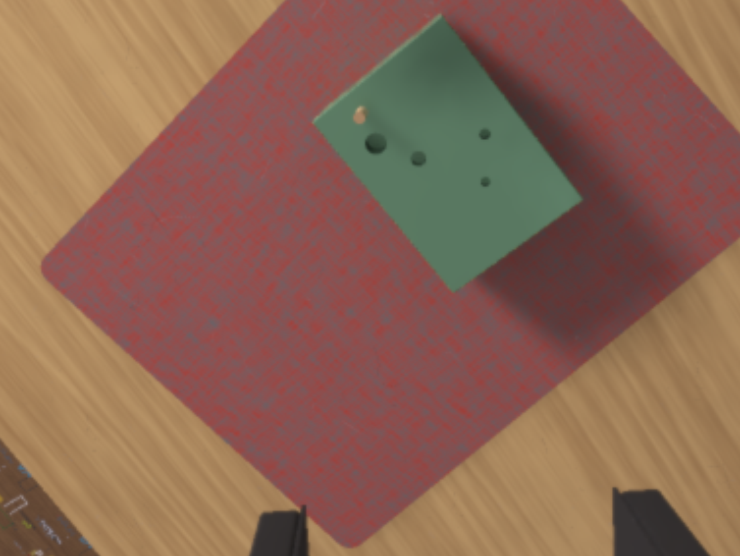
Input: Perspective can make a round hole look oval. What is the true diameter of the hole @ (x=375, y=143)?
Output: ~10 mm
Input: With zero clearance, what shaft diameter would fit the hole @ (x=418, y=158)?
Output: ~7 mm
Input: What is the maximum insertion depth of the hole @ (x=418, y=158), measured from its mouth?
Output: ~7 mm
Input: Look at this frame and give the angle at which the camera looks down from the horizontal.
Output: ~70 degrees
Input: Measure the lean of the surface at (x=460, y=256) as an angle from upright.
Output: ~90 degrees
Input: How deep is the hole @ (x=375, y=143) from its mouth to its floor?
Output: ~14 mm
